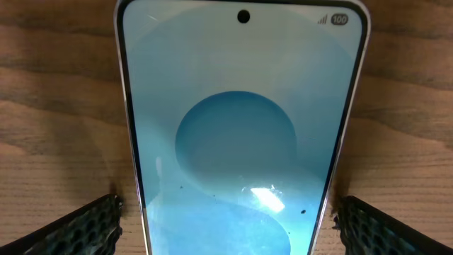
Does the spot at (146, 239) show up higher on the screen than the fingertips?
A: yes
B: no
B
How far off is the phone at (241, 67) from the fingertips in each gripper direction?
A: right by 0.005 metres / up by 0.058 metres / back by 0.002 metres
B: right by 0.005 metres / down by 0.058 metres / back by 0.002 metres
A
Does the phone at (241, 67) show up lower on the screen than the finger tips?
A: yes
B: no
B
